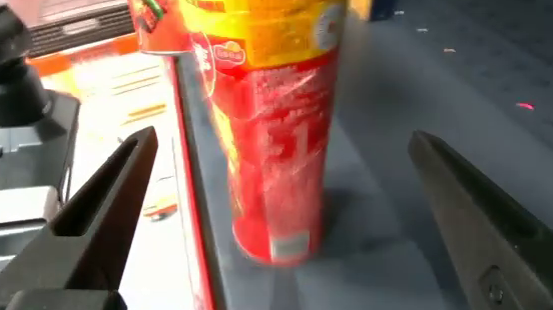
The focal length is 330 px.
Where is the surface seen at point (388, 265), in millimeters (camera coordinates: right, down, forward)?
(69, 69, 208)

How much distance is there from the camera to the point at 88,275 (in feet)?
0.232

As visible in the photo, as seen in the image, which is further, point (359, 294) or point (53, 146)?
point (53, 146)

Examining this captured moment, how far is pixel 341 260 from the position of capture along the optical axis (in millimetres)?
211

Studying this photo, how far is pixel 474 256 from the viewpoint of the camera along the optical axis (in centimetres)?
9.0

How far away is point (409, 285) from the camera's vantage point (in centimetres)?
19.9

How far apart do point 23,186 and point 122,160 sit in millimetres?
414

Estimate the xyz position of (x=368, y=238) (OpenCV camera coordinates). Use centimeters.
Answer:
(6.0, 5.5, 22.1)

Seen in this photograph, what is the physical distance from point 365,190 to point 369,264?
5.7cm

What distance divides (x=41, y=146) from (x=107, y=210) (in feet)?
1.566

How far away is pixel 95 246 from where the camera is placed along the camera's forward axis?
74mm

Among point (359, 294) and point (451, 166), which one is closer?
point (451, 166)

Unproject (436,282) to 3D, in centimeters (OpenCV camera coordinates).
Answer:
(9.5, 7.6, 20.0)

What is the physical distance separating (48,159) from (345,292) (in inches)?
17.26

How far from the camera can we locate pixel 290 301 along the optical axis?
19.5 cm

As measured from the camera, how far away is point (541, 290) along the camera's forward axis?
0.225ft

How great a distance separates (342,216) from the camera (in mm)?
233

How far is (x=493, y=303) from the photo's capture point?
0.272 feet

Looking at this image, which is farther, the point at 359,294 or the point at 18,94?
the point at 18,94

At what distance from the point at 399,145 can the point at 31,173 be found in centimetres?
45.2

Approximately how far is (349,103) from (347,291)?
0.180 meters

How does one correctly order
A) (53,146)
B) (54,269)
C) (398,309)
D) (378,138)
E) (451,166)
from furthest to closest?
(53,146) → (378,138) → (398,309) → (451,166) → (54,269)

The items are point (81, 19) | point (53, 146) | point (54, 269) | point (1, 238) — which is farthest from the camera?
point (81, 19)
